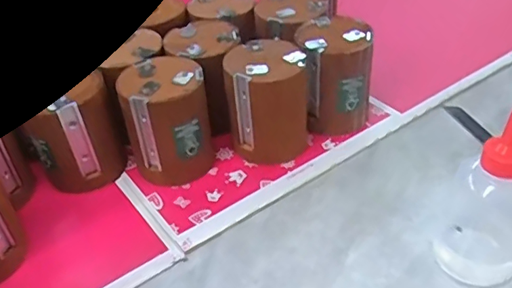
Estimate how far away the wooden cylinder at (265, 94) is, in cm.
51.8
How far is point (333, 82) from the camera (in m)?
0.511
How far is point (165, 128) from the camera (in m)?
0.465
